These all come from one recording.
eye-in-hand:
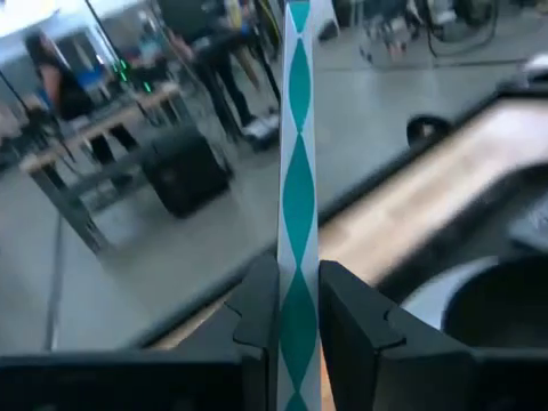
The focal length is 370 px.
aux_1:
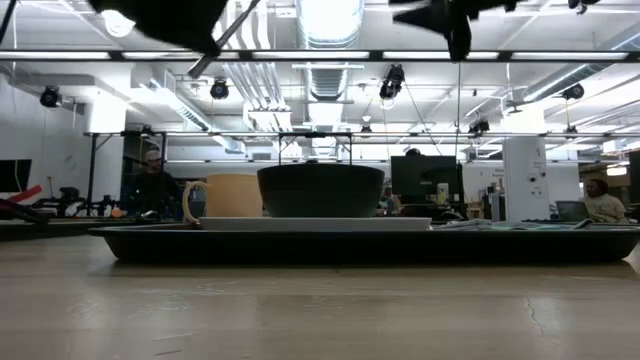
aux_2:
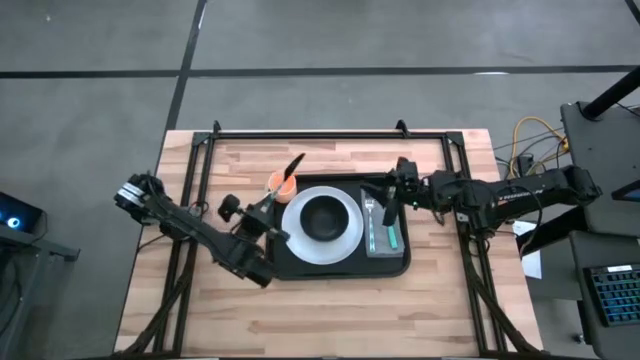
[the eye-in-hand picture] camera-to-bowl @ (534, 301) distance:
0.9 feet.
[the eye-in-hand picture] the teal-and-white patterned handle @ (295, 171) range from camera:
0.3 feet.
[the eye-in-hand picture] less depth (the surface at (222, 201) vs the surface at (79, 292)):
The surface at (79, 292).
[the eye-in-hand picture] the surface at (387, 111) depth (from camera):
9.8 feet.
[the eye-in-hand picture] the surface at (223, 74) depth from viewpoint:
11.4 feet.
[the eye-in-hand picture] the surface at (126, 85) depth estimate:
9.5 feet.
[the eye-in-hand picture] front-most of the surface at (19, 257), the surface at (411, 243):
The surface at (411, 243).
